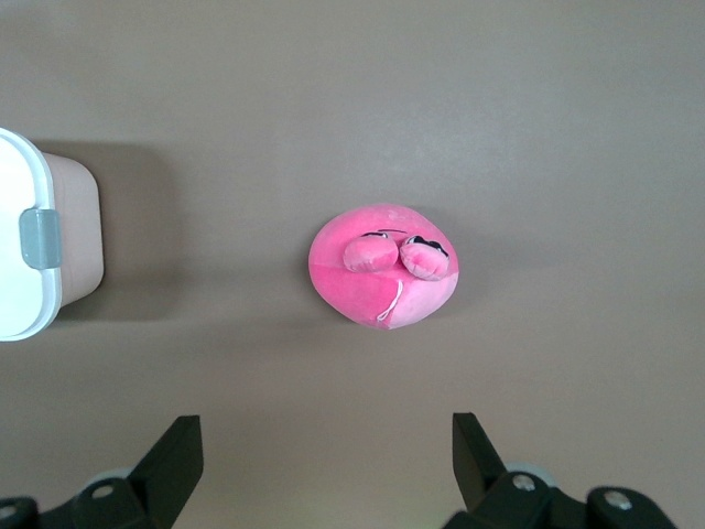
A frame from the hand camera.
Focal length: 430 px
How distant is the toy at x=382, y=265 from the gripper fingertips, in inches? -> About 10.7 in
Looking at this frame, should the TCP go left to align with the box lid? -> Yes
In this wrist-cam shot, should you move up or down to point straight at the box lid? -> Up
Approach-axis distance from fingertips to the box lid, please. Use inches. -> About 11.6 in
